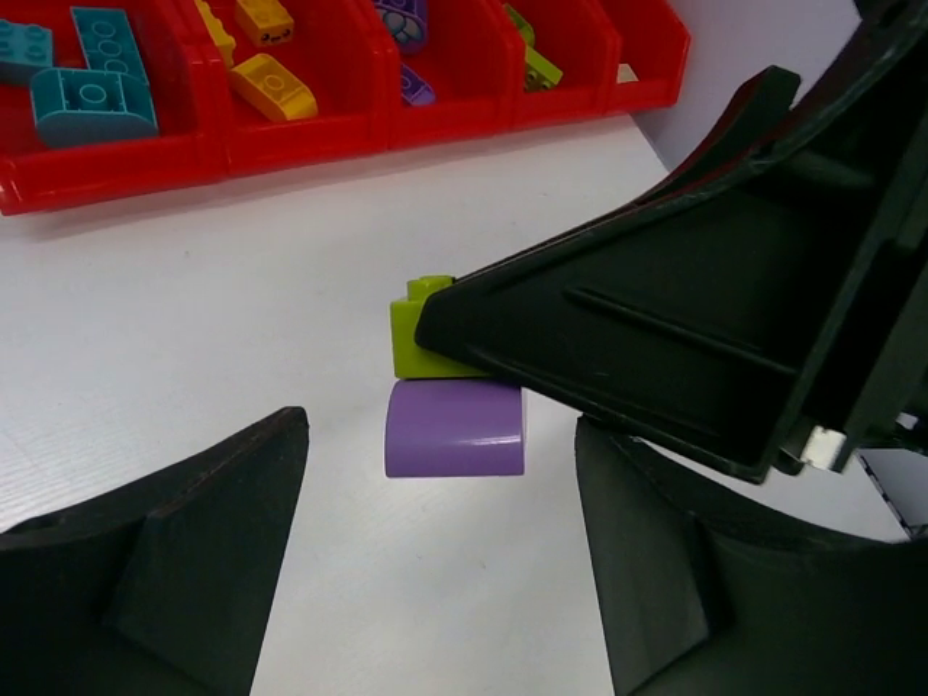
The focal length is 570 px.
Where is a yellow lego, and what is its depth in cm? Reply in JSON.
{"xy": [263, 80], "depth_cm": 40.4}
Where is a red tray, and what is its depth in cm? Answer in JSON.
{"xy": [213, 138], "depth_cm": 34.0}
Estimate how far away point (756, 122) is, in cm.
15.2
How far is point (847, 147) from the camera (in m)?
0.11
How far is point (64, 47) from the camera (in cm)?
36.5
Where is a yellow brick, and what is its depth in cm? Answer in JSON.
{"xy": [271, 32], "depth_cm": 42.7}
